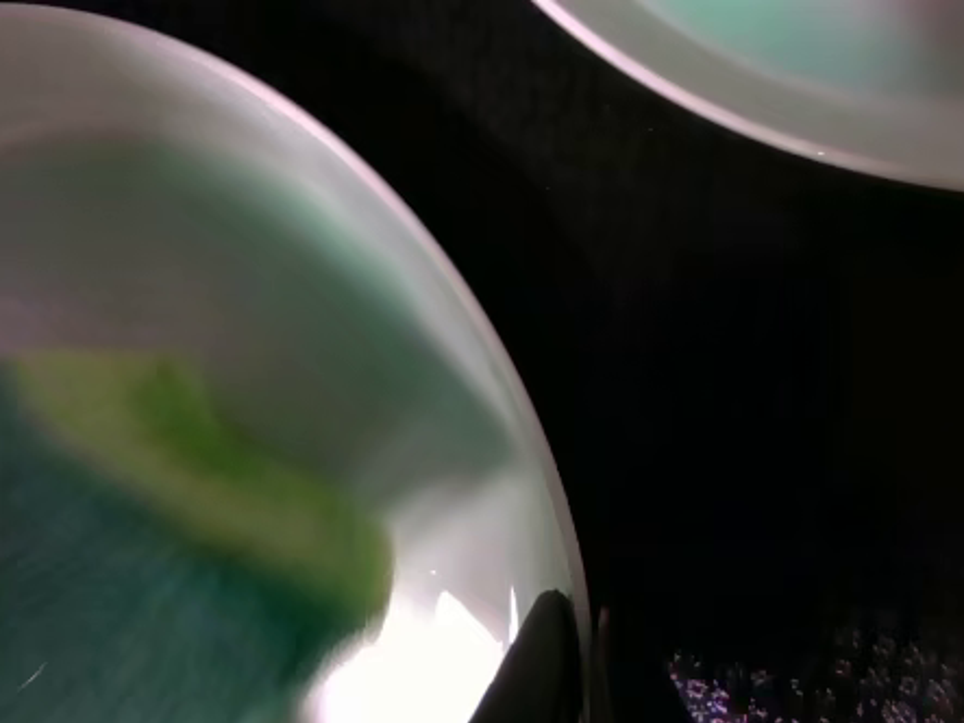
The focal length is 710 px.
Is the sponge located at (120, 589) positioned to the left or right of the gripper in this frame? Left!
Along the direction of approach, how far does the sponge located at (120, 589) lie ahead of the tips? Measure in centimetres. Around 2 cm to go.
